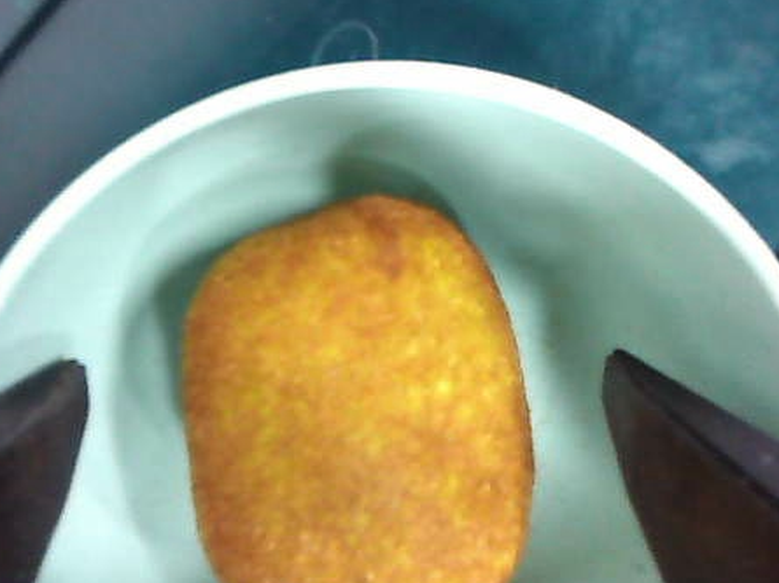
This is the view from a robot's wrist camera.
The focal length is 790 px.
From the tips of the fingers, how far is it to the orange-brown fruit near [361, 403] in inches? Leave out the unit. 0.3
